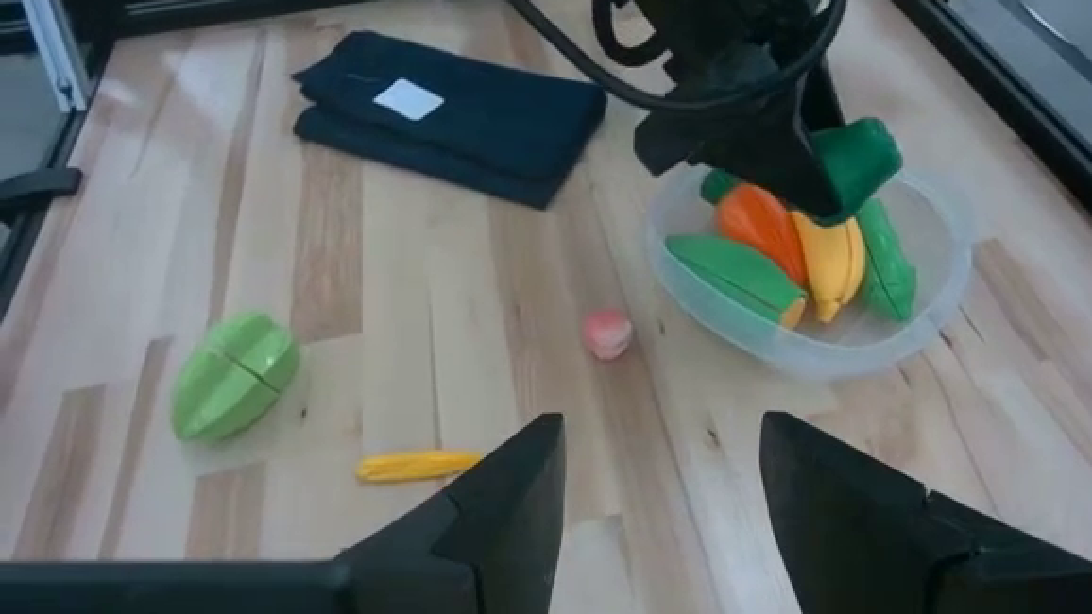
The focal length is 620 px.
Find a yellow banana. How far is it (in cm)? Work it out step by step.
Position in the image: (834, 244)
Endpoints: (808, 267), (865, 255)
Span in pixels = sqrt((865 - 808)**2 + (267 - 255)**2) = 58 px
True span ~ 3.3 cm
Distance = focal length * true span / span in pixels = 620 * 3.3 / 58 = 35.3 cm
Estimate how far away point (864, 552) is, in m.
0.072
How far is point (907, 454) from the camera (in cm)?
32.7
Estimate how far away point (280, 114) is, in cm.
51.0
